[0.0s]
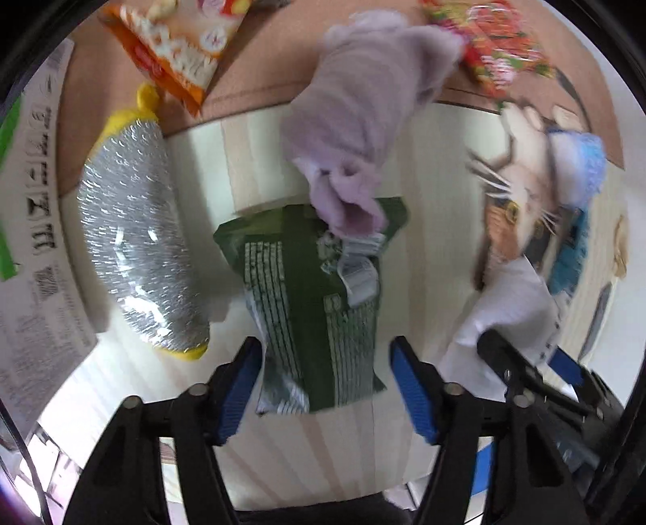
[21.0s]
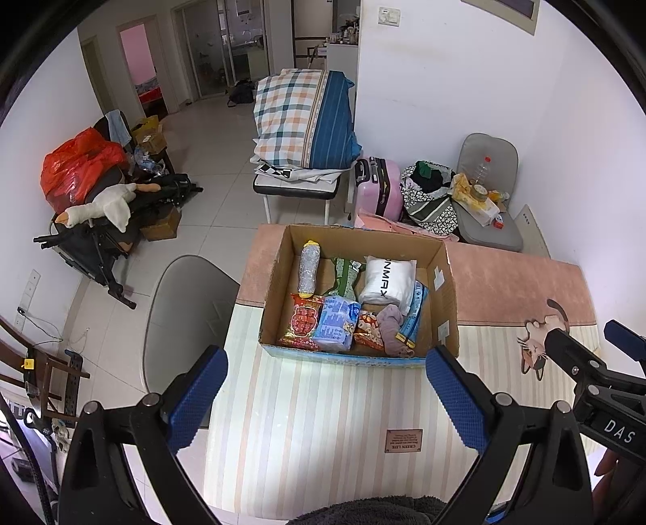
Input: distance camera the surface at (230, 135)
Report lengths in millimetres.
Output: 2313
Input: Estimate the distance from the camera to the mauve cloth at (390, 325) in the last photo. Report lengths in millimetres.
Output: 455
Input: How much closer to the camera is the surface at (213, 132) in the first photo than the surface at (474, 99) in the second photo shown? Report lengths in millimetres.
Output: 716
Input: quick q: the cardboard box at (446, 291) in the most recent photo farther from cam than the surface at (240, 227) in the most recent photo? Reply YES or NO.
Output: NO
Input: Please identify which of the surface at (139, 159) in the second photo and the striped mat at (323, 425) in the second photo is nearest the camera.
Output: striped mat at (323, 425) in the second photo
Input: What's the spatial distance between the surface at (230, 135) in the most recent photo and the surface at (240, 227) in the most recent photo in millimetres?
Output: 1503
